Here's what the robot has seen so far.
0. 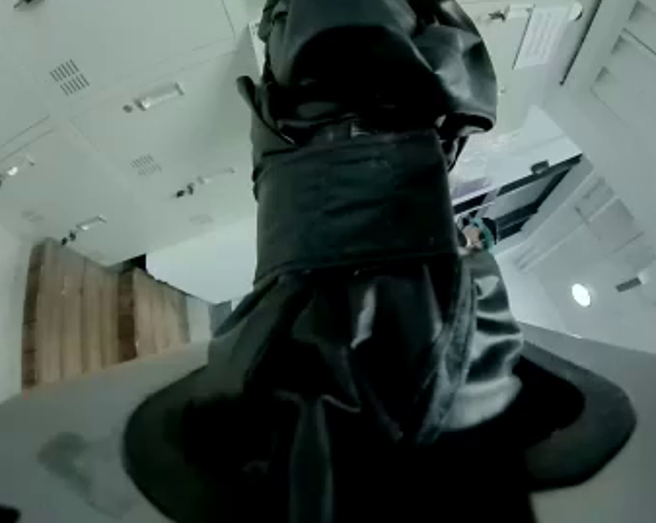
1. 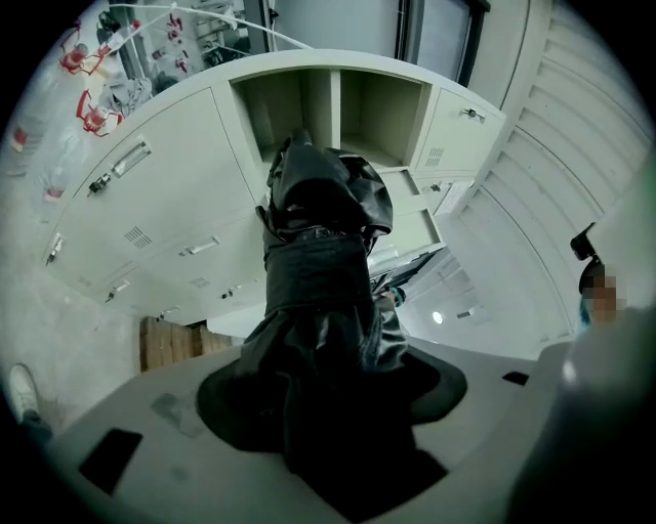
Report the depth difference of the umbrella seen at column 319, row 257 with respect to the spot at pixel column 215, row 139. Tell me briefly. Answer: Roughly -8.5 cm.
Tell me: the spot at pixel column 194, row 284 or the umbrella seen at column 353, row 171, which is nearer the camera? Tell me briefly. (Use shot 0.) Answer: It's the umbrella seen at column 353, row 171.
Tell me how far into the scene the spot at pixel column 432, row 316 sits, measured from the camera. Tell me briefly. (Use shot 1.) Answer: It's roughly 390.4 cm from the lens.
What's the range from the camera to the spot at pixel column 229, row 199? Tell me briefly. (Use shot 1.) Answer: 30.0 cm, roughly.
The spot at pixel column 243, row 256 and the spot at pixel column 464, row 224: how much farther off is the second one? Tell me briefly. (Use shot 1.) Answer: Around 102.5 cm deeper.
